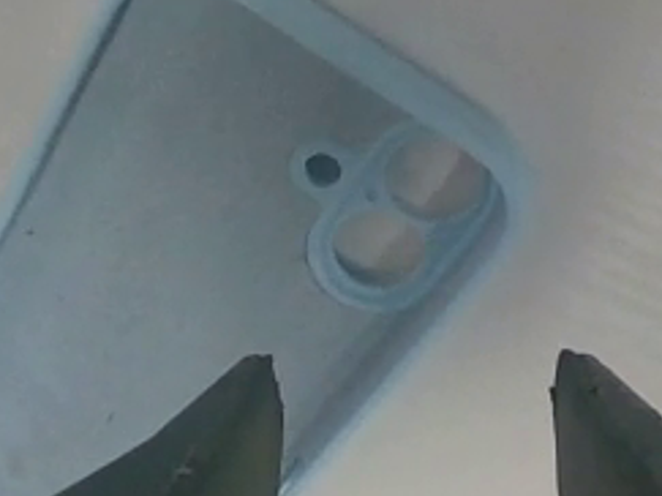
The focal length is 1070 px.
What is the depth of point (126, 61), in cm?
18.1
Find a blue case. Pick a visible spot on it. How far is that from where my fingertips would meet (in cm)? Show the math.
Where the fingertips would meet: pixel (418, 374), depth: about 14.9 cm
Blue case: pixel (251, 181), depth: about 19.0 cm
Forward = object depth - fingertip depth = 19.0 - 14.9 = 4.1 cm
Right of the fingertips: about -3.0 cm
Down from the fingertips: about -3.0 cm
Straight-line distance = sqrt(forward^2 + right^2 + down^2) = sqrt(4.1^2 + (-3.0)^2 + (-3.0)^2) = 5.9 cm
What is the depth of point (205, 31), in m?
0.175
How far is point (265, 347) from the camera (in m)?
0.212
